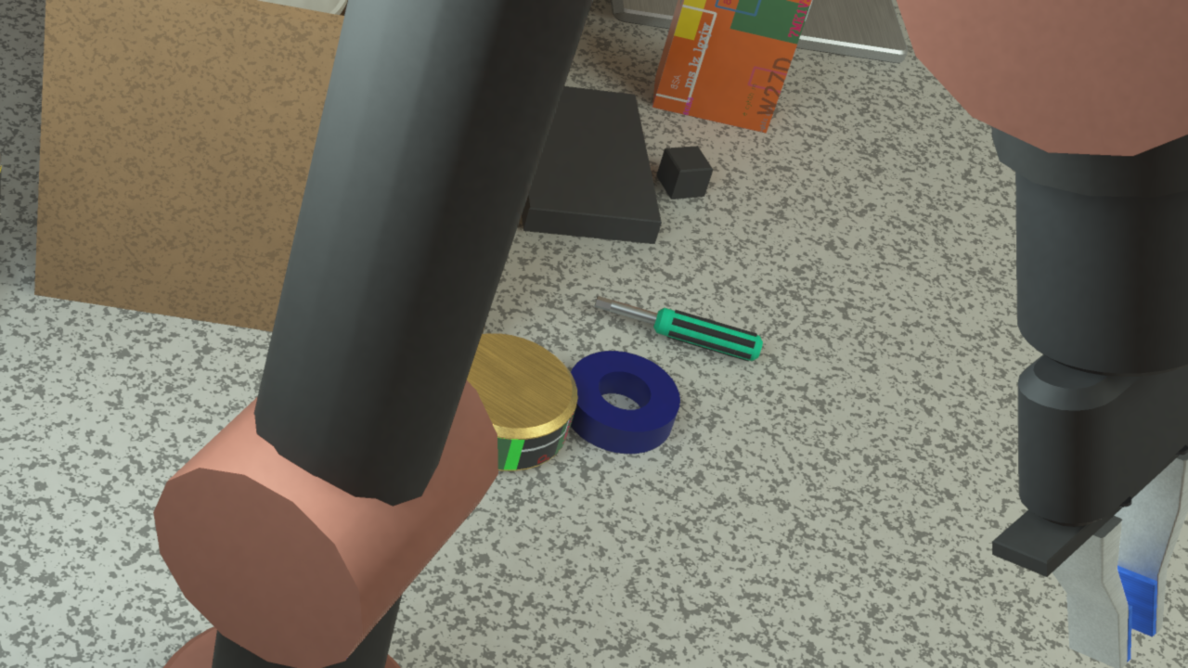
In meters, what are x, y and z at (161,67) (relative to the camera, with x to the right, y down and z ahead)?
(-0.227, -0.140, 1.020)

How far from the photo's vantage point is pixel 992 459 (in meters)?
1.205

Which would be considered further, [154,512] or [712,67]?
[712,67]

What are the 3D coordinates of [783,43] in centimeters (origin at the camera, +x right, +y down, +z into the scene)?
(13.3, -20.4, 135.9)

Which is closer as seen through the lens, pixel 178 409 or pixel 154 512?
pixel 154 512

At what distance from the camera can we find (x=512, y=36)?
1.983 feet

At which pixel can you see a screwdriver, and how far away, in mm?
[692,329], 1210 mm

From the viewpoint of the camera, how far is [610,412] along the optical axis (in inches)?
44.59

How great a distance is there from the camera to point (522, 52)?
0.611m

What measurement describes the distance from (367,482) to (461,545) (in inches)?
12.47

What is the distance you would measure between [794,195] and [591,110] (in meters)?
0.154

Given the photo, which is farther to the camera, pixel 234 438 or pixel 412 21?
pixel 234 438

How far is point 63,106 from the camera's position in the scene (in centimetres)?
103.6

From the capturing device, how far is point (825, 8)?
153.6 cm

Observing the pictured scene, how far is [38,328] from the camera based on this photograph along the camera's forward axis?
110.7cm

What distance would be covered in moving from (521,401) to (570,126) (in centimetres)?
29.3

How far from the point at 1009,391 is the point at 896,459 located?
117 mm

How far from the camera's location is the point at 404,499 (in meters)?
0.767
